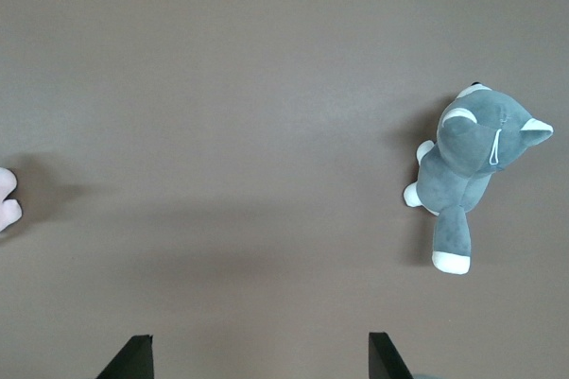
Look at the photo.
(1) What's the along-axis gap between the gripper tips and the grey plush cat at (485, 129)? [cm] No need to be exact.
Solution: 31 cm
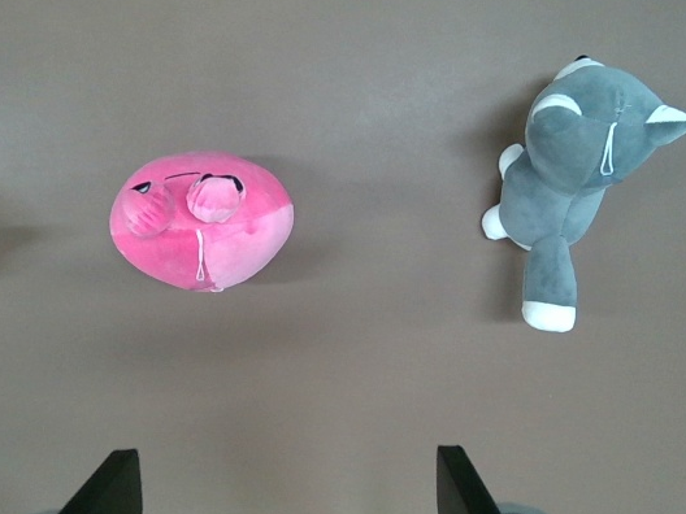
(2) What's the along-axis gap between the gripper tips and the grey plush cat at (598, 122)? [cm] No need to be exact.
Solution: 29 cm
